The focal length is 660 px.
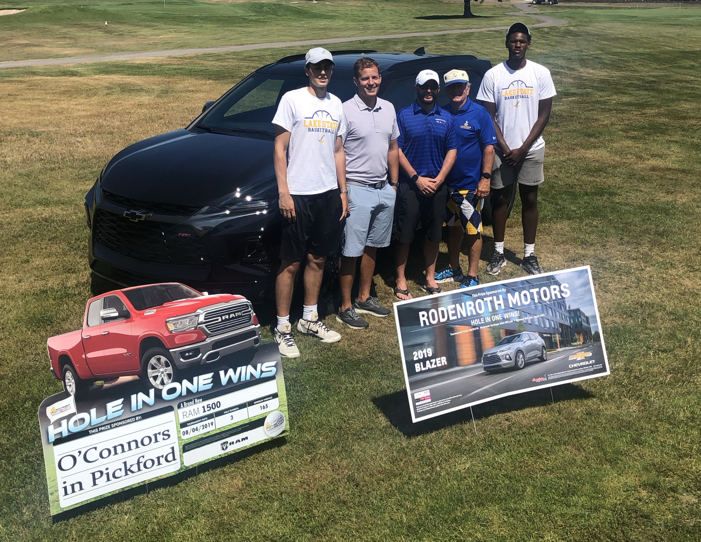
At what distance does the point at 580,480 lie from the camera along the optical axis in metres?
3.14

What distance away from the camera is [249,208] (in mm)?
4309

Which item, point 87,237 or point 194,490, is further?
point 87,237

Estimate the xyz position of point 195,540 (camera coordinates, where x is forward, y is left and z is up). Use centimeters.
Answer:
(284, 67, -116)

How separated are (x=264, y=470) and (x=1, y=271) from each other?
374cm

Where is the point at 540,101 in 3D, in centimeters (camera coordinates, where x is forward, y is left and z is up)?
(533, -154, 138)

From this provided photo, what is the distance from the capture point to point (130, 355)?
3074 millimetres

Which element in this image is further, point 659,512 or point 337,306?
point 337,306

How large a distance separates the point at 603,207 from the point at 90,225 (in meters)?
5.46

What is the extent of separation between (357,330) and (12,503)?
7.95ft

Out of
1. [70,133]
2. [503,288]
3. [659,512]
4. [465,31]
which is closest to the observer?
[659,512]

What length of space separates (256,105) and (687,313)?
14.5ft

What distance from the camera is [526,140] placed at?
5336 mm

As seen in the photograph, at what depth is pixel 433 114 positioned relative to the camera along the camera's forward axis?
187 inches

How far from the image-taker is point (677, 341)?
4457mm

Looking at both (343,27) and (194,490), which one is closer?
(194,490)

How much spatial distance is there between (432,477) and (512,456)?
0.45 m

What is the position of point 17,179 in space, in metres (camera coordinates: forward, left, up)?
(8.66, 4.39, 1.20)

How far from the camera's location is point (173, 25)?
41.7m

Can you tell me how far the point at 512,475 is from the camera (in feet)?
10.5

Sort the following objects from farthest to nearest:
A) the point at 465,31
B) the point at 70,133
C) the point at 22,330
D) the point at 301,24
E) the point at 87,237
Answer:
the point at 301,24
the point at 465,31
the point at 70,133
the point at 87,237
the point at 22,330

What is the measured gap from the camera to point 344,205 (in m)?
4.35

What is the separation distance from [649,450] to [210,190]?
3.05 meters
